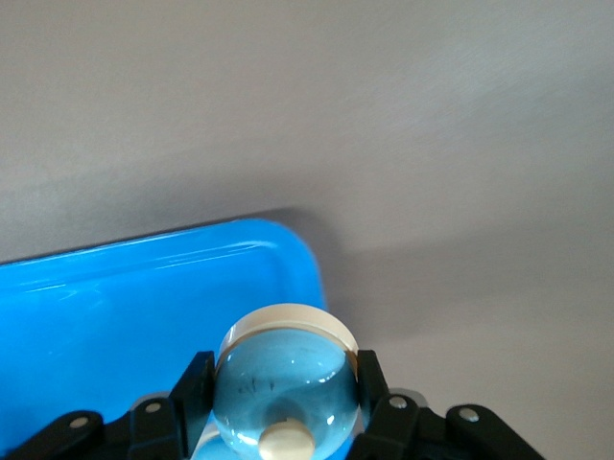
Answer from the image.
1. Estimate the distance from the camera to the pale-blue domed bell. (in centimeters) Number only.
12.8
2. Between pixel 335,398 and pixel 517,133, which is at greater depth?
pixel 517,133
